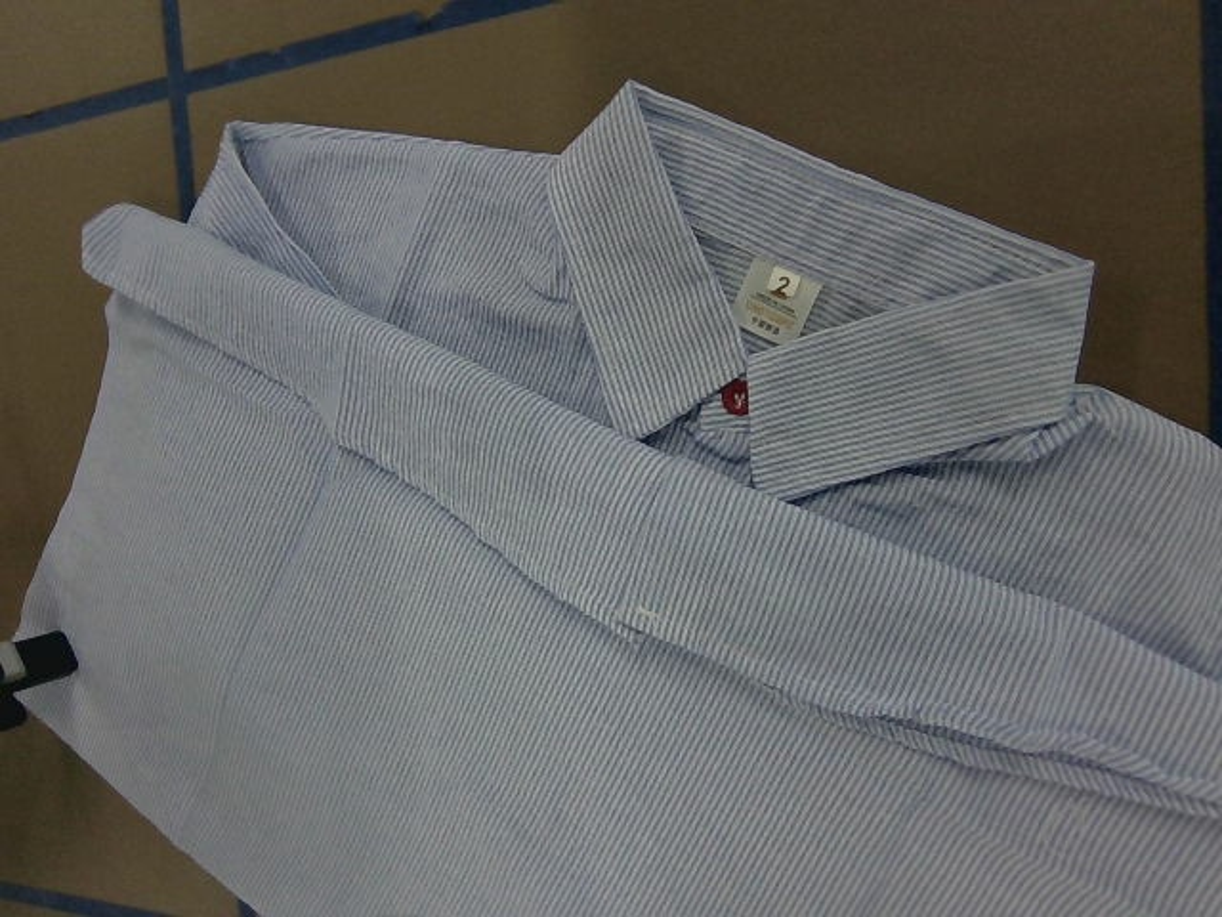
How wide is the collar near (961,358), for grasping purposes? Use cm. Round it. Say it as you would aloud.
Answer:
nine centimetres
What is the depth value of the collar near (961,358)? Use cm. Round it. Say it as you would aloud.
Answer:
twenty-seven centimetres
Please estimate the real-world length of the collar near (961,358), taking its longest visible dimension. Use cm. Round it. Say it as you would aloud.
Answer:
seventeen centimetres
